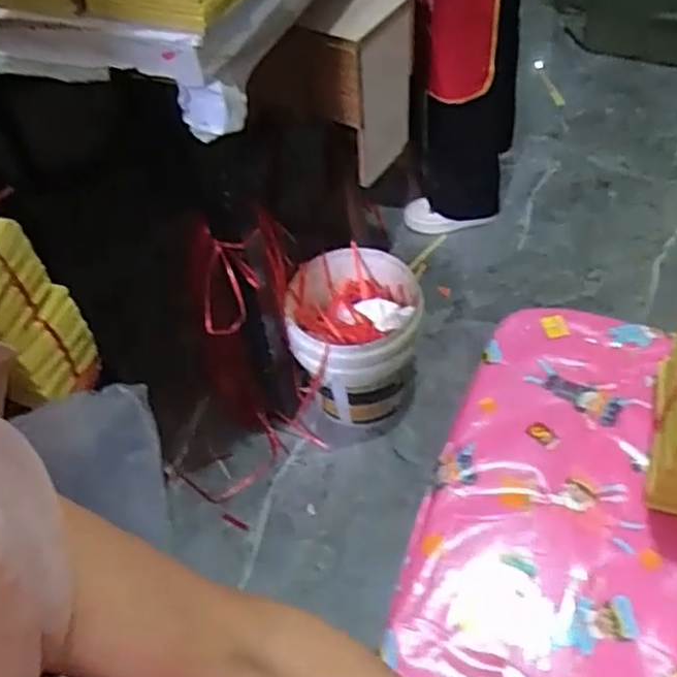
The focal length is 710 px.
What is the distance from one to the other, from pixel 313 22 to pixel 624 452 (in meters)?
0.895

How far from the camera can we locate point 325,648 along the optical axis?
0.342m

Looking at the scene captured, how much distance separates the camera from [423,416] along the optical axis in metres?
1.402

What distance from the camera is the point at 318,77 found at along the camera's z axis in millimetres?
1257

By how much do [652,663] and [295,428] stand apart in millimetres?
1024

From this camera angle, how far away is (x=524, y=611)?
17.63 inches

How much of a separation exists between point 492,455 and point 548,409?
59 mm

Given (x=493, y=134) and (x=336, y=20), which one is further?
(x=493, y=134)

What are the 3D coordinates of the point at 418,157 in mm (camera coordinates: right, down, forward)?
(204, -462, 1805)

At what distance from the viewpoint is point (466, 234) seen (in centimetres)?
169.2

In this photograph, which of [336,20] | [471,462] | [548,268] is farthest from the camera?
[548,268]

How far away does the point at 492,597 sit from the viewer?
1.493ft

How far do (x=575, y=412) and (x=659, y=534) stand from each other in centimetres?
10.3

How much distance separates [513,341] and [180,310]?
3.248 ft

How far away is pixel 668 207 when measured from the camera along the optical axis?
1659 mm

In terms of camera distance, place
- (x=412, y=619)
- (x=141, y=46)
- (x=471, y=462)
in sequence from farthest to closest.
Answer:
(x=141, y=46), (x=471, y=462), (x=412, y=619)

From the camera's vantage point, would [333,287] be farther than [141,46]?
Yes

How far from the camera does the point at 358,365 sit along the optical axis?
4.046 feet

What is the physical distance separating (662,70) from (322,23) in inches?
48.97

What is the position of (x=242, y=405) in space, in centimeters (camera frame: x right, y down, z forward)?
(-19.6, 13.5, 145.6)

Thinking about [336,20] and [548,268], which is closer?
[336,20]

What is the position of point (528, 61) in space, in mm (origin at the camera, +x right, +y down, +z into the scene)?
(542, -789, 2004)

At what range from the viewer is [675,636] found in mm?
435
